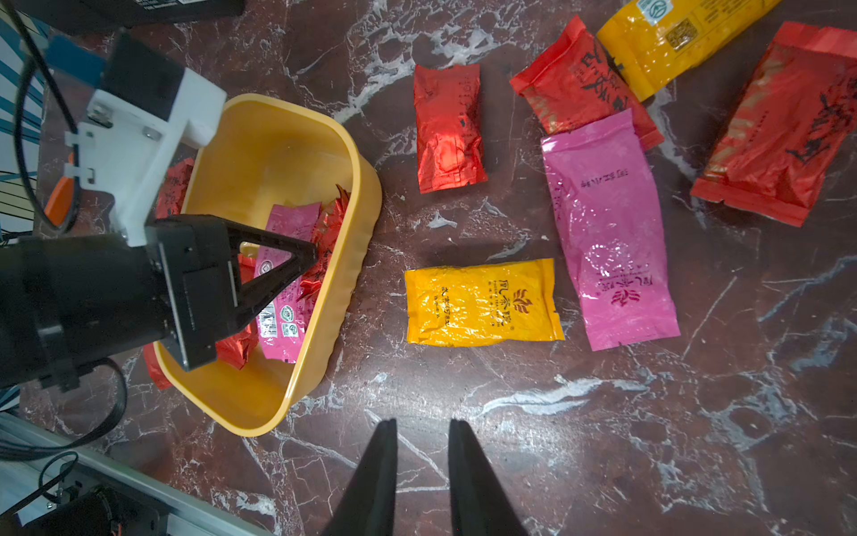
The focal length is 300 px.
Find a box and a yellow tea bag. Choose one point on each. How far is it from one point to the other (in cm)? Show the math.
Box: pixel (366, 194), depth ≈ 23.1 cm
Yellow tea bag: pixel (482, 302), depth ≈ 21.4 cm
Difference across the image ≈ 11.3 cm
Depth difference = 23.1 - 21.4 = 1.7 cm
Straight-line distance = √(difference across the image² + depth difference²) = √(11.3² + 1.7²) = 11.4 cm
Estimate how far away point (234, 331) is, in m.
0.175
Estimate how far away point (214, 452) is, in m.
0.337
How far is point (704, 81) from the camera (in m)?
0.206
